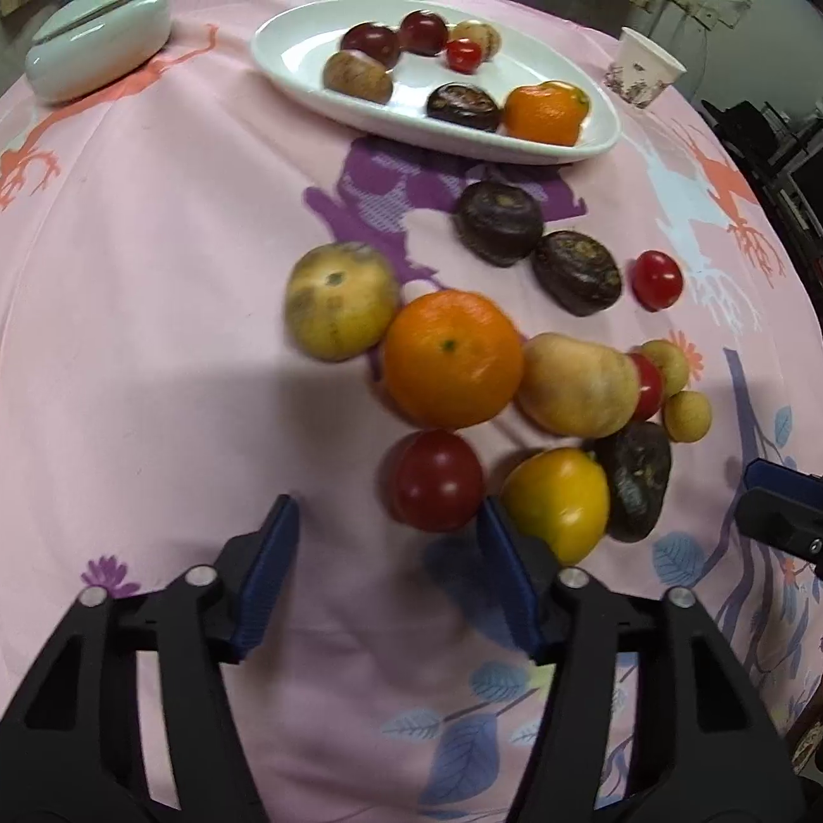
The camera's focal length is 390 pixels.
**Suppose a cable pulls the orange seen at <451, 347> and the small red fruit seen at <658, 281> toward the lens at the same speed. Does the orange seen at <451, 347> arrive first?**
yes

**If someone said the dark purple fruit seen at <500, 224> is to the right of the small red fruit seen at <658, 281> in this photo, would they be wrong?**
yes

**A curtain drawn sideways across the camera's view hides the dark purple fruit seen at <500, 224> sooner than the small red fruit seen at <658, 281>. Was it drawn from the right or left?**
left

